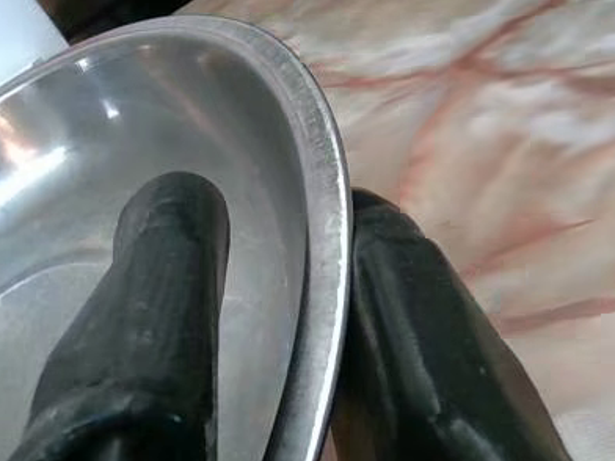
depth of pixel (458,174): 25.0 centimetres
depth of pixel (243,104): 13.6 centimetres
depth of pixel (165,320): 6.2 centimetres
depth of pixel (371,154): 29.5 centimetres
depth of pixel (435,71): 33.0 centimetres
